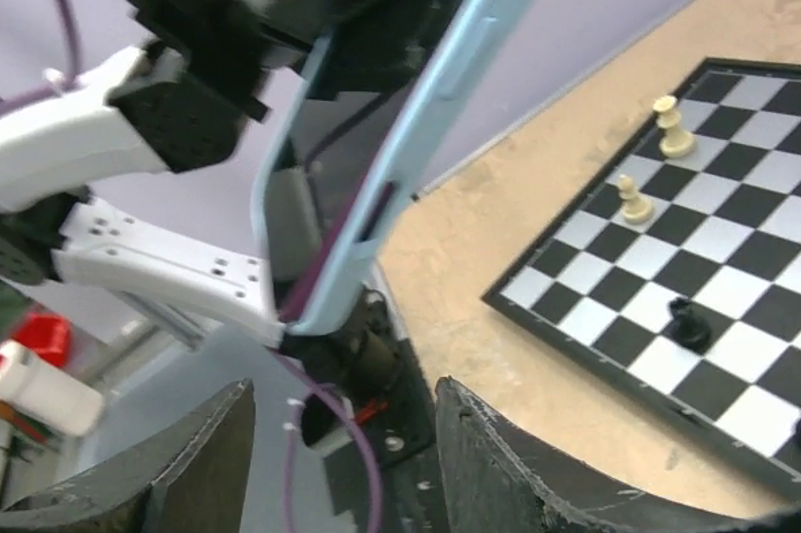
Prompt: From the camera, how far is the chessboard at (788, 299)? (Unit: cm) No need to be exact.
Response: 39 cm or so.

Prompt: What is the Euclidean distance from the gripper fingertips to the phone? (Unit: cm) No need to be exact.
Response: Around 6 cm, I'd say.

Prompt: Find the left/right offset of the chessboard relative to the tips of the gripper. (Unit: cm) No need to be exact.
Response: 30 cm to the right, roughly.

